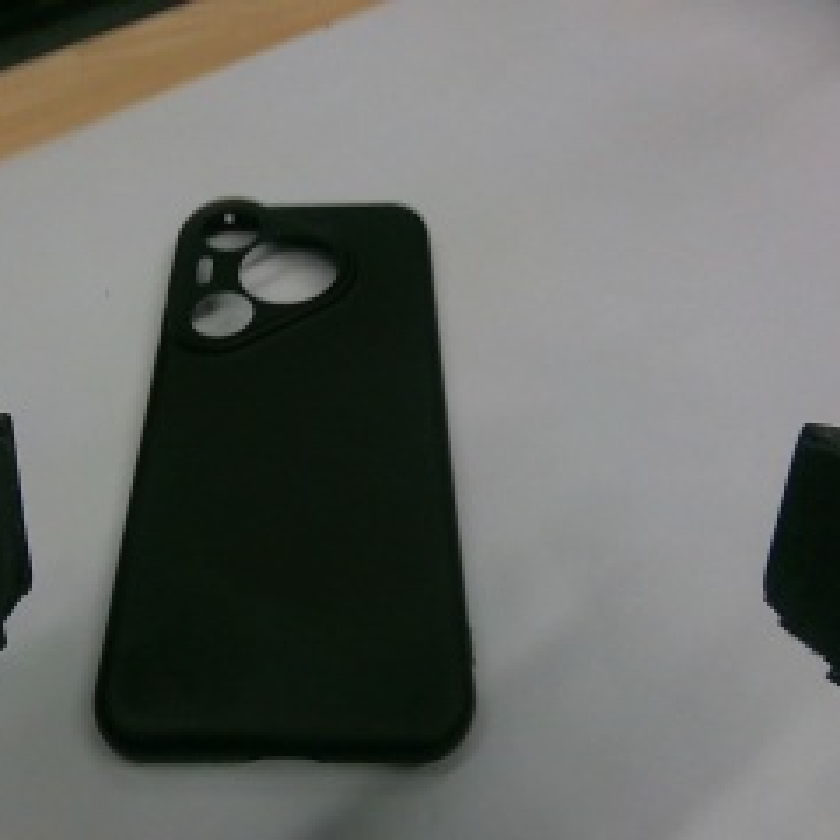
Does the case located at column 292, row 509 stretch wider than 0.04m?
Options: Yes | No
Yes
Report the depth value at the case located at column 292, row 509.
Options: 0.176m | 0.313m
0.176m
